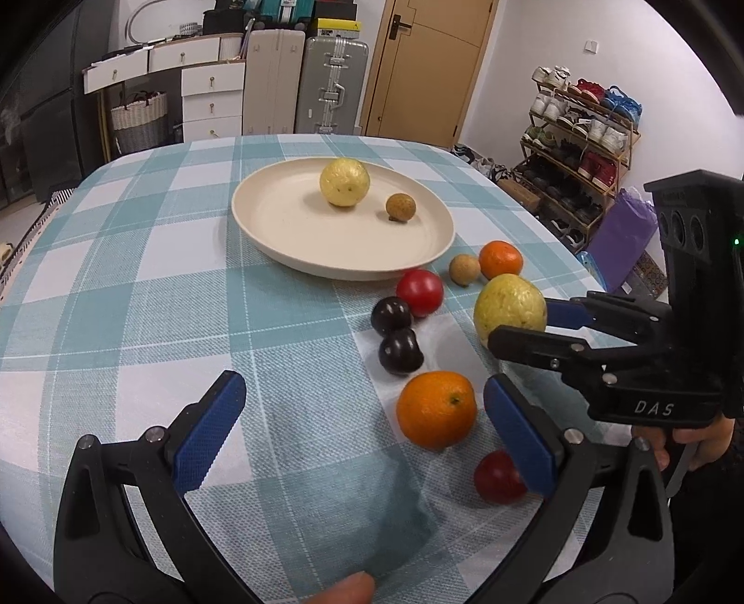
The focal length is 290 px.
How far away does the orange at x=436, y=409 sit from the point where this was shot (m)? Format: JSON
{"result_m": 0.134}
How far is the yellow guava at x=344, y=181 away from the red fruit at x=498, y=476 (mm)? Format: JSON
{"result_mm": 283}
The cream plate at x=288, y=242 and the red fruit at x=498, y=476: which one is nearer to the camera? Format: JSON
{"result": "red fruit"}
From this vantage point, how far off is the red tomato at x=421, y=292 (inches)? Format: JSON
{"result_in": 8.1}
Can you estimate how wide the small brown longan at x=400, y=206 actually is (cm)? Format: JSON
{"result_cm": 3.3}
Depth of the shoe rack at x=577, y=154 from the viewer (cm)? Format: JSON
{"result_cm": 130.5}
